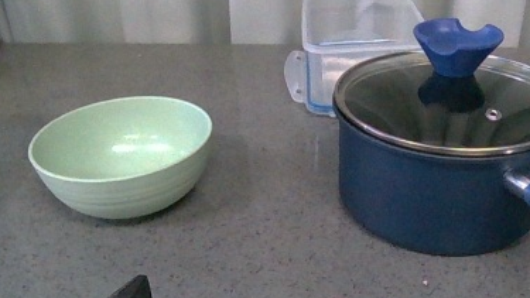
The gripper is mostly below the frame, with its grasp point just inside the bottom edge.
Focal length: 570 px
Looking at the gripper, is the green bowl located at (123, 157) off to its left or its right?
Left, that's it.

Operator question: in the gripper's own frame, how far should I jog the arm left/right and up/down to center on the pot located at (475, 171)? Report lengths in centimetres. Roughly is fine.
The alignment correction needed for the pot located at (475, 171) in the end effector's frame is 8 cm to the right and 11 cm down.

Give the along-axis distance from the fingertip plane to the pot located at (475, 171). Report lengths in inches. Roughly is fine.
About 9 in along the axis.

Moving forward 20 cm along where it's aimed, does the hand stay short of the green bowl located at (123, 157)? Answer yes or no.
yes

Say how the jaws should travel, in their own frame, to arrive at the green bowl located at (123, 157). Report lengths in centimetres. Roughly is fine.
Measured from the fingertips in the end effector's frame, the green bowl located at (123, 157) lies 19 cm to the left, 17 cm down and 35 cm forward.

